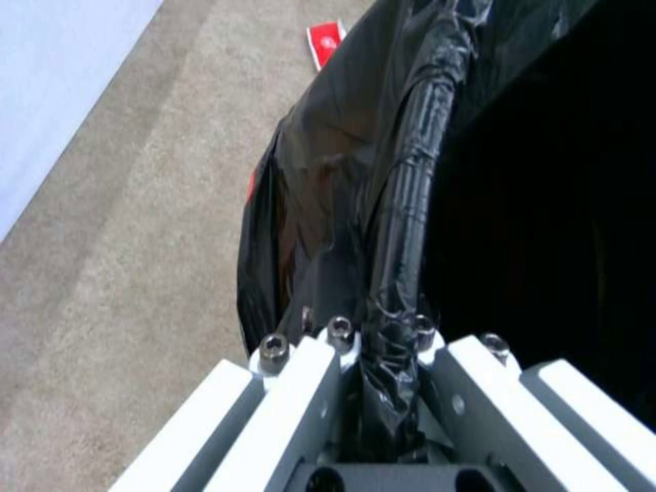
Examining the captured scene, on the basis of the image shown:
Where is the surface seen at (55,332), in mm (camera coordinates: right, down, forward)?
(-387, 94, 470)

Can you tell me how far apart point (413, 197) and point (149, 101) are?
2.555 ft

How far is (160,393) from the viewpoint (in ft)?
1.539

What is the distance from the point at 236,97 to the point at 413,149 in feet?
2.561

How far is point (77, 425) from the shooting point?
429 millimetres

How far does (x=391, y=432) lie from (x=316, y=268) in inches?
2.05

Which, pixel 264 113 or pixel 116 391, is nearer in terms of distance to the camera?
pixel 116 391

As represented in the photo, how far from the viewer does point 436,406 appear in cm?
8.8

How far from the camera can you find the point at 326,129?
13.2 centimetres

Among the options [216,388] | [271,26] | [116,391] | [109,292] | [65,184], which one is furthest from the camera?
[271,26]

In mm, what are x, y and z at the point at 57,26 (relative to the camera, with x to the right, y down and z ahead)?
(-447, -270, 547)

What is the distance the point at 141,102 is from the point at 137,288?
0.346 m

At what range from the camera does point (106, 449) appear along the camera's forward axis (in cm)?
42.4

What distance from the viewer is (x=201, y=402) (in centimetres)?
6.9

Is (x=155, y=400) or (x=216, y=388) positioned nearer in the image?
(x=216, y=388)

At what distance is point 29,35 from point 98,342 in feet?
1.184

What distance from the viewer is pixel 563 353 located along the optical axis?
215 millimetres

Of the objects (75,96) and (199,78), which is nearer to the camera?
(75,96)

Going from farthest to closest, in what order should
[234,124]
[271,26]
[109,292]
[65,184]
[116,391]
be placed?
[271,26]
[234,124]
[65,184]
[109,292]
[116,391]

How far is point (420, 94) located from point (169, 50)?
0.886 m

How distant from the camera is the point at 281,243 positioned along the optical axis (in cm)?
15.3

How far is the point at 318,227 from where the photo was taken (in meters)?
0.129

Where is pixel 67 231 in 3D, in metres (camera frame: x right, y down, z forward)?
(-0.425, -0.016, 0.541)
